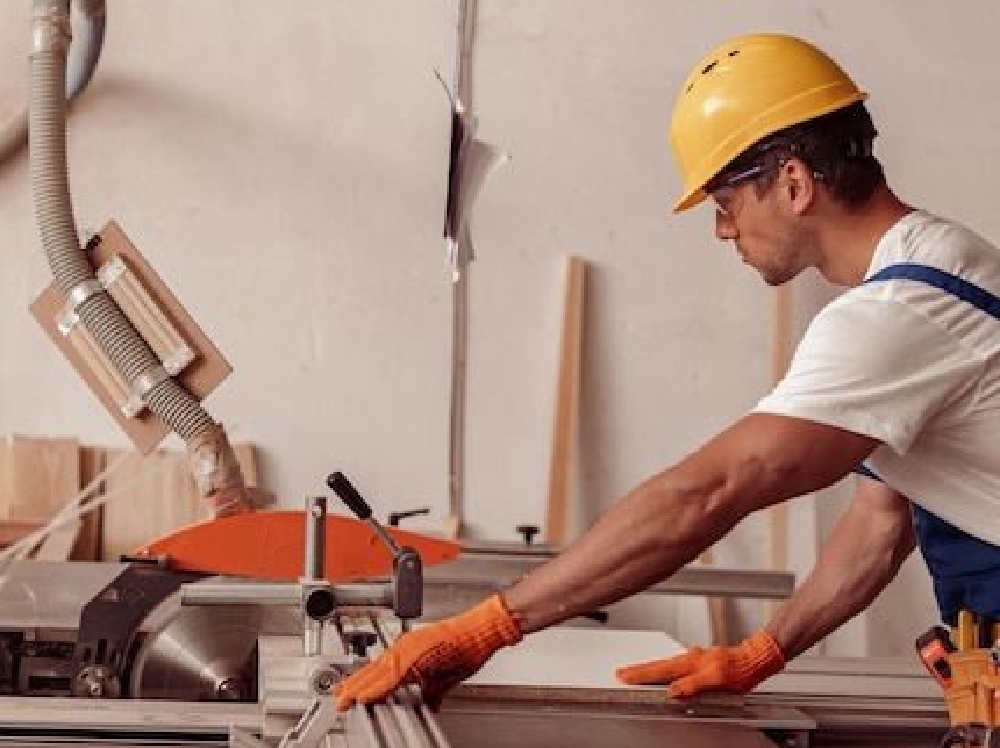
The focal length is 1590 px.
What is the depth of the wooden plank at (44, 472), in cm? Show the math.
Edges: (43, 437), (43, 521)
Real size ≈ 21.3 cm
Size in pixels = 521 − 437 = 84 px
Distance from the camera = focal length × real size / size in pixels = 1590 × 21.3 / 84 = 403.2 cm
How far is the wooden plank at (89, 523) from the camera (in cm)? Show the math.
Edges: (96, 447), (86, 560)
Real size ≈ 28.8 cm
Size in pixels = √((96 − 86)² + (560 − 447)²) = 113 px
Distance from the camera = focal length × real size / size in pixels = 1590 × 28.8 / 113 = 405.2 cm
